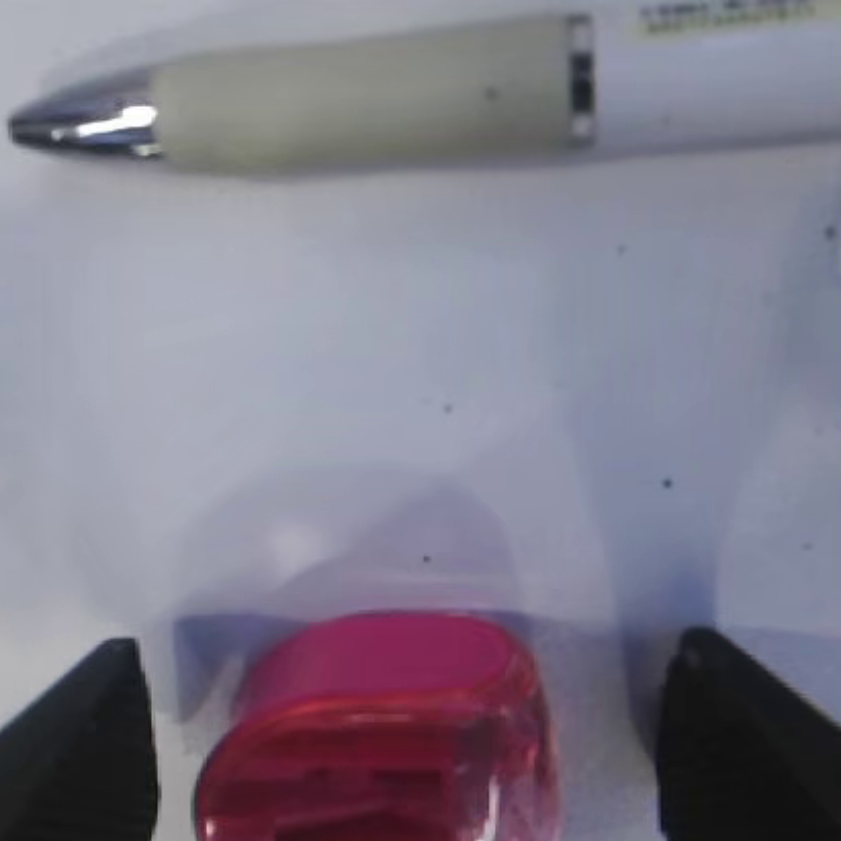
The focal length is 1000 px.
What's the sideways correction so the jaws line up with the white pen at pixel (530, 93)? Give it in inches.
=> right: 0.5
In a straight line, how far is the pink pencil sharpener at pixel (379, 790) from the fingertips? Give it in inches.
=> 0.6
